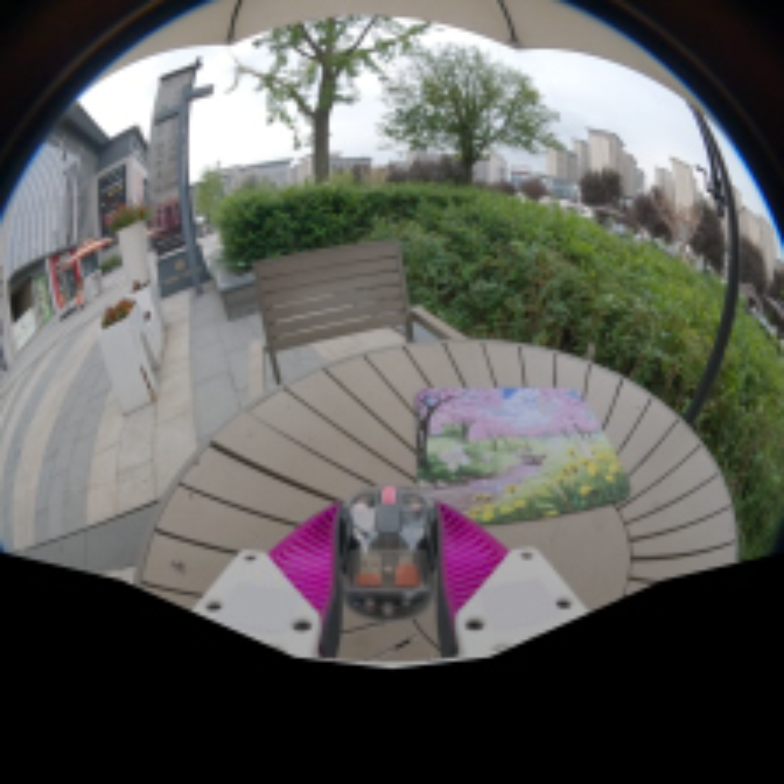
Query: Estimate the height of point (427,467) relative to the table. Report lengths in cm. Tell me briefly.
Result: It's 0 centimetres up.
